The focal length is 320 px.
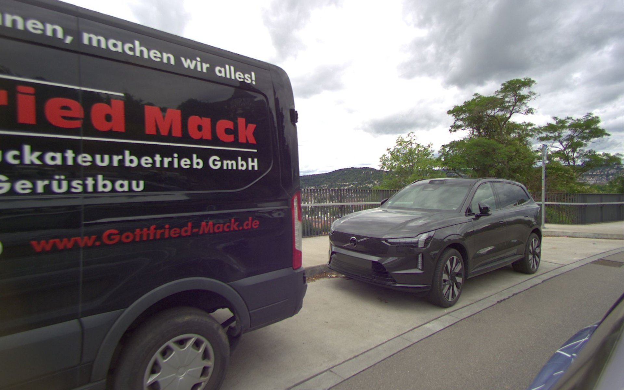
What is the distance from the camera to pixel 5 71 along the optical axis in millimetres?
1528

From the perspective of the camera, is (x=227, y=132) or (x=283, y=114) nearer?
(x=227, y=132)

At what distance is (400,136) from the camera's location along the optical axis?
22.8m

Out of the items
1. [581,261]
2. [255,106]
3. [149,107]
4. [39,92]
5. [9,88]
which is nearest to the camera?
[9,88]

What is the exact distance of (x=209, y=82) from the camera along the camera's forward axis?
2.14m

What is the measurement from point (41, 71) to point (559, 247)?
35.8ft

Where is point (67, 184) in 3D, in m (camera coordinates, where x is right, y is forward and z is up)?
(-1.23, 1.65, 0.03)

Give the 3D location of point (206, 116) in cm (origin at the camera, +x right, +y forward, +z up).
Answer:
(-68, 215, 48)

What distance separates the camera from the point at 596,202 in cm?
1423

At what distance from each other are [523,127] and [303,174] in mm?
28027

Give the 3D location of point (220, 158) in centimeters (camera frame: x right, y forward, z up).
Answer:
(-59, 216, 21)

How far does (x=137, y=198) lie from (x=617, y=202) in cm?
2050

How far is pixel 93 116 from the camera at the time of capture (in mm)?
1725

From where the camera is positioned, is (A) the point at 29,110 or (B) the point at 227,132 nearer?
(A) the point at 29,110

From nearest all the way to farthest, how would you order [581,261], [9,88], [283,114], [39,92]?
[9,88] < [39,92] < [283,114] < [581,261]

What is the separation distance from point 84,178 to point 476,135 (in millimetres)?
23060

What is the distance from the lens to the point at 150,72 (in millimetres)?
1937

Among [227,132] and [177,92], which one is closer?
[177,92]

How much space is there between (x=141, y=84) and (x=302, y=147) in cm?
122

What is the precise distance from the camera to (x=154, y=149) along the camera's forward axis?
186 centimetres

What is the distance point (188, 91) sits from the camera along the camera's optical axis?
206 centimetres

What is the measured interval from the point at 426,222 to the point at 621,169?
29066 millimetres

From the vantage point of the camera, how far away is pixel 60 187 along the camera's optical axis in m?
1.66
